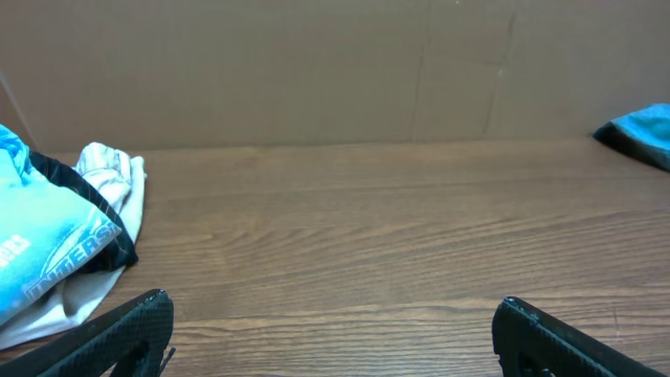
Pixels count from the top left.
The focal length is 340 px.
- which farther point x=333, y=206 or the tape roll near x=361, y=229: tape roll not visible
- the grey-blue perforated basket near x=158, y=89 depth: not in frame
- Euclidean distance the brown cardboard wall near x=313, y=72 to point x=278, y=133: 12.2 cm
- foreground pick, point x=535, y=30 vs point x=177, y=275: point x=177, y=275
